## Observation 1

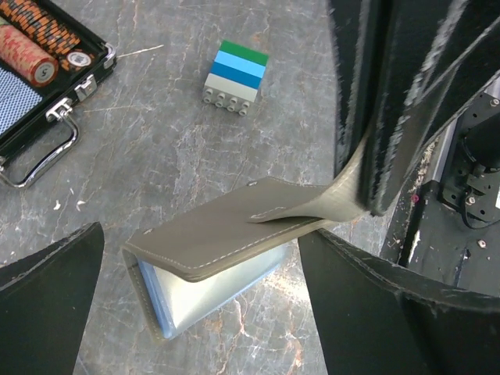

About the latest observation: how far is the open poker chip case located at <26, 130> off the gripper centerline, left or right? 189 mm to the left.
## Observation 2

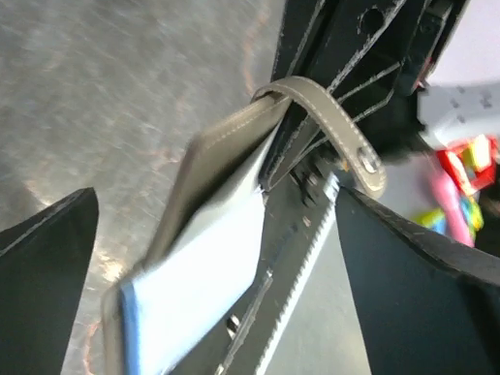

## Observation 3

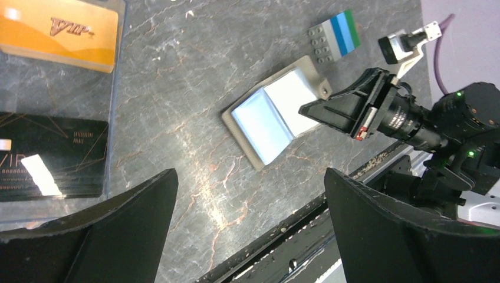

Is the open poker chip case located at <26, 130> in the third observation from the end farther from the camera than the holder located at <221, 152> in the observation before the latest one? Yep.
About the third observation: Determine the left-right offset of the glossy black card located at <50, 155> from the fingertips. 178 mm to the left.
